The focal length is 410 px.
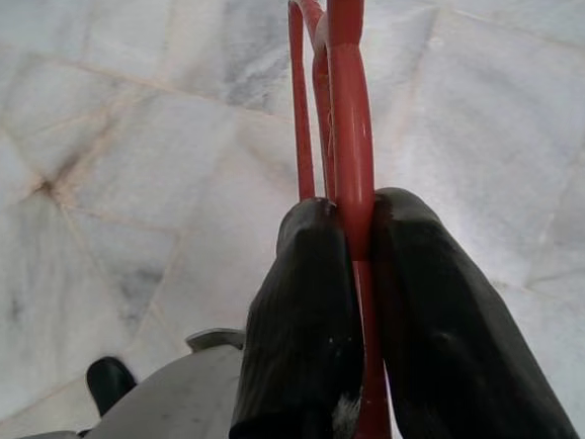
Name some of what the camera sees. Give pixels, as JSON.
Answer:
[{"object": "red hanger", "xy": [347, 129]}]

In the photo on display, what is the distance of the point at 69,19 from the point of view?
736 millimetres

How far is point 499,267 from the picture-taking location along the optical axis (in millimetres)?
624

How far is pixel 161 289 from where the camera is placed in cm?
65.8

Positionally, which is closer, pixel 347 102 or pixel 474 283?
pixel 474 283

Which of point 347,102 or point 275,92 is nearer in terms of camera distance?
point 347,102

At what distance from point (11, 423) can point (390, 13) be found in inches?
36.12

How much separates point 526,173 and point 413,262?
669 mm

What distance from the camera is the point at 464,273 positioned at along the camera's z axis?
0.209ft

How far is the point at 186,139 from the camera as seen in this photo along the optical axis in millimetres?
678

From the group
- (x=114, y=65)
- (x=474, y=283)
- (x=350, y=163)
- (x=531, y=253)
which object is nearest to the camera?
(x=474, y=283)

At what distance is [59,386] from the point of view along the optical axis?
26.15 inches

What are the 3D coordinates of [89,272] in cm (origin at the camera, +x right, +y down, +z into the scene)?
(-33.6, 8.8, 67.4)

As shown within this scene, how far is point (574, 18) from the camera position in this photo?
25.27 inches

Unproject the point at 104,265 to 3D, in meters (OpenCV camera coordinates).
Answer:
(-0.310, 0.076, 0.672)

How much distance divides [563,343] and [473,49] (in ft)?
1.568

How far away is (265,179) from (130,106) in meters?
0.271

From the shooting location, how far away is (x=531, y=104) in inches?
25.16
